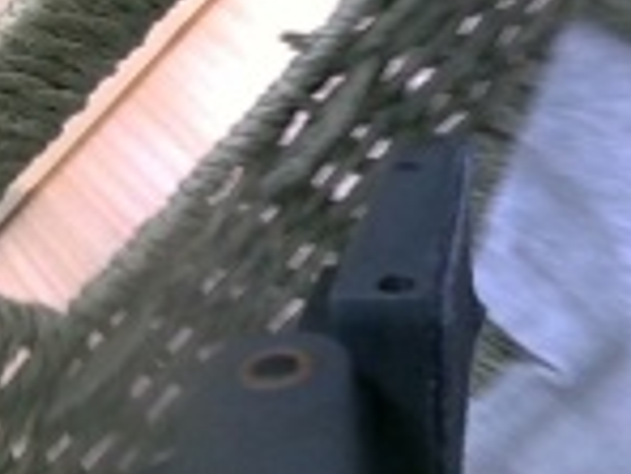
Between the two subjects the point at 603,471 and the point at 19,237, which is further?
the point at 19,237

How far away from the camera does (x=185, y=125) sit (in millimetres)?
269

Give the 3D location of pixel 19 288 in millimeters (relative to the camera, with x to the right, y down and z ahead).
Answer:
(-77, 13, 277)

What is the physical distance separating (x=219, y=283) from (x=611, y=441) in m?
0.084

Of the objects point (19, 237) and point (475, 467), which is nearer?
point (475, 467)

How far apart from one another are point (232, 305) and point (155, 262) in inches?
1.07

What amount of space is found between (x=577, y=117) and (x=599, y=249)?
3.3 centimetres

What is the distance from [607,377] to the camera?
0.187m

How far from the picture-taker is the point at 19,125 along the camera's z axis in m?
0.138

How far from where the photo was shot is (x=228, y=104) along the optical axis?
10.42 inches

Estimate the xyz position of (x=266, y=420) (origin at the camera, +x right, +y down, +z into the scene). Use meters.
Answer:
(-0.003, 0.013, 0.069)

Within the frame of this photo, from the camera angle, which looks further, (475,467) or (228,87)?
(228,87)

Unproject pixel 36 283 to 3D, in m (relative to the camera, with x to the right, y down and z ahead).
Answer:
(-0.072, 0.012, 0.274)

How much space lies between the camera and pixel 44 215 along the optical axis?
281 mm

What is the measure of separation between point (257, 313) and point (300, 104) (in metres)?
0.053

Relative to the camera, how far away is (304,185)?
0.188m

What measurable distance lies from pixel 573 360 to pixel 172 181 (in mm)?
124

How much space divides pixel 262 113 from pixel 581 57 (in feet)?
0.283

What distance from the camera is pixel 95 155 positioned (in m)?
0.280

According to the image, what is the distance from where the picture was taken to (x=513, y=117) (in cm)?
21.6

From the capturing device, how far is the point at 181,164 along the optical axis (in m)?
0.265
